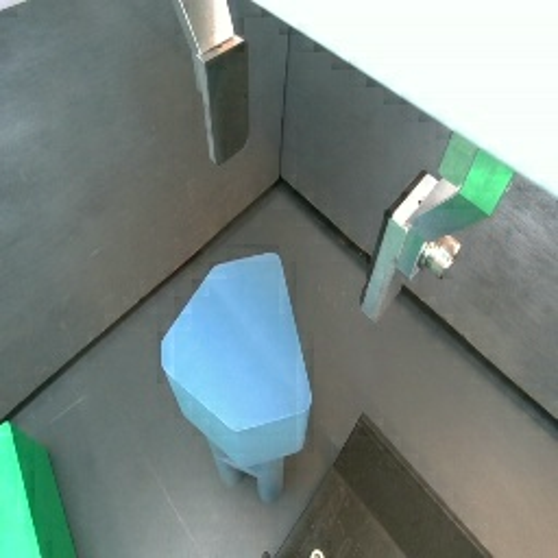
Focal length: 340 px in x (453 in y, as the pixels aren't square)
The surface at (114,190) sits 31 cm from the camera.
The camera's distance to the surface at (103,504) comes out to 26 cm.
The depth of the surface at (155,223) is 34 cm.
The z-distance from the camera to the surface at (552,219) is 27 cm.
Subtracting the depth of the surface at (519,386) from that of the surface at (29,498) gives -7 cm.
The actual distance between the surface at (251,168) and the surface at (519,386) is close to 30 cm.
